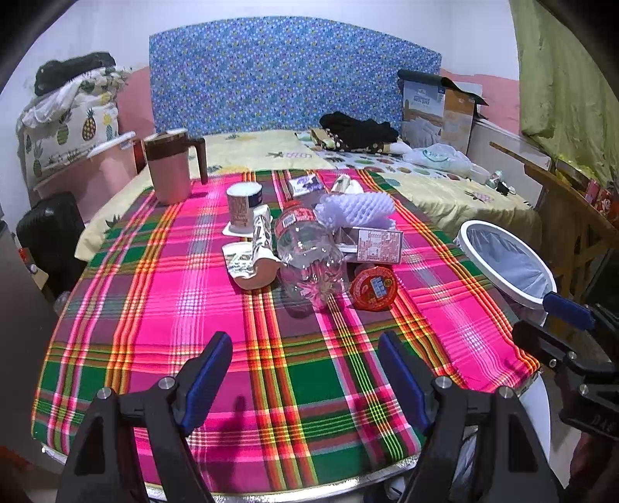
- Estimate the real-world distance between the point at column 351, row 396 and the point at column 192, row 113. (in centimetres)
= 156.3
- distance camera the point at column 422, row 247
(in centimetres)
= 32.0
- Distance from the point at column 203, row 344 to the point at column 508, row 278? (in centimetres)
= 58.1
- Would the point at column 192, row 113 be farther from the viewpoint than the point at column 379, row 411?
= yep
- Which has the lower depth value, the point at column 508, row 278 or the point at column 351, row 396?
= point at column 351, row 396
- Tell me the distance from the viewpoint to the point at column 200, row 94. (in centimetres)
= 101.2
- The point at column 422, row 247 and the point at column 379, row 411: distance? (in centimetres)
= 24.8
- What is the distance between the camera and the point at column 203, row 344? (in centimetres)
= 18.6
